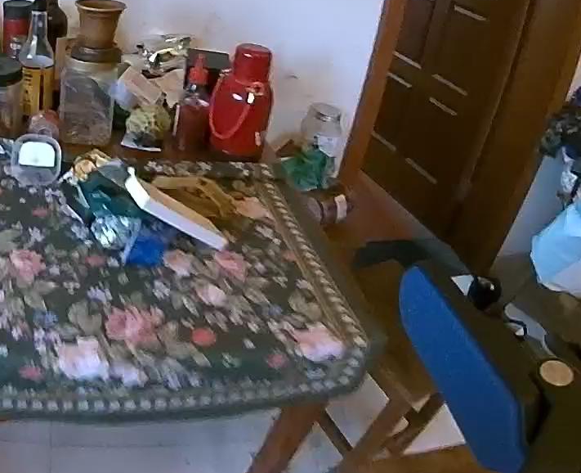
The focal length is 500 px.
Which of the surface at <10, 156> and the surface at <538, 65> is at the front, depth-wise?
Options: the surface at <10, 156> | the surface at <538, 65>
the surface at <10, 156>

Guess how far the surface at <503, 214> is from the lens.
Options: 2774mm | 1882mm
1882mm

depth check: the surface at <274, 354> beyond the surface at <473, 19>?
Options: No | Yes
No

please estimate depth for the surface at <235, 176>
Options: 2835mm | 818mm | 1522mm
818mm

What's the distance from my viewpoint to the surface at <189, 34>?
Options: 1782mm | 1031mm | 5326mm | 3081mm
1031mm

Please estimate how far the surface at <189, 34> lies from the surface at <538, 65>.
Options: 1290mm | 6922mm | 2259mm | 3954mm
1290mm

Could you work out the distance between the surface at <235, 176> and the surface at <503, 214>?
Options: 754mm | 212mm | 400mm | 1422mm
1422mm

